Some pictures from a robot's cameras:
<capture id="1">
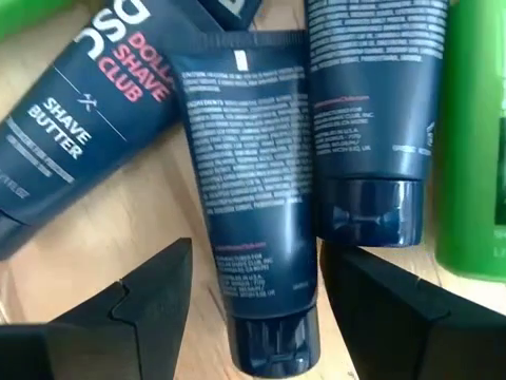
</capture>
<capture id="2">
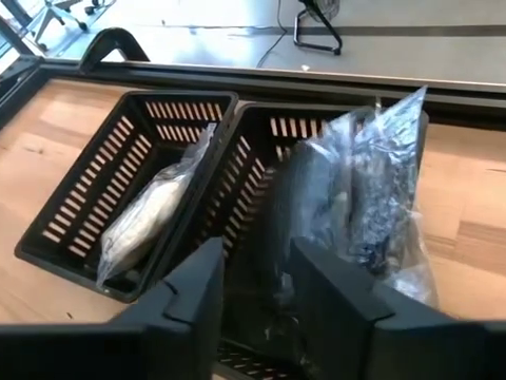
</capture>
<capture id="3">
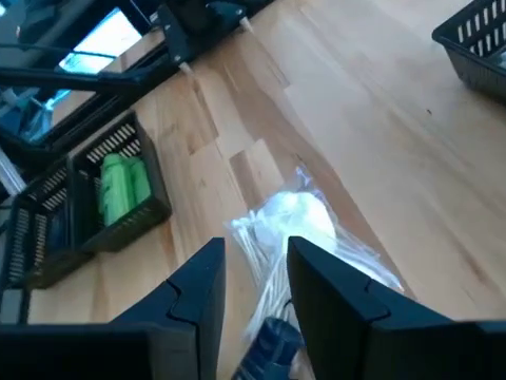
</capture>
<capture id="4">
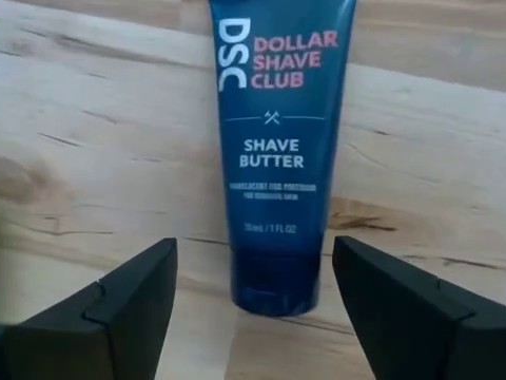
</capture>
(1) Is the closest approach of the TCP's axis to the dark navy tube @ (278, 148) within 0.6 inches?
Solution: no
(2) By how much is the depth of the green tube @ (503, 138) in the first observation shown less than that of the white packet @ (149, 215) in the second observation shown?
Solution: 4.7 inches
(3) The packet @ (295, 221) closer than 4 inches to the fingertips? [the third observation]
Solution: no
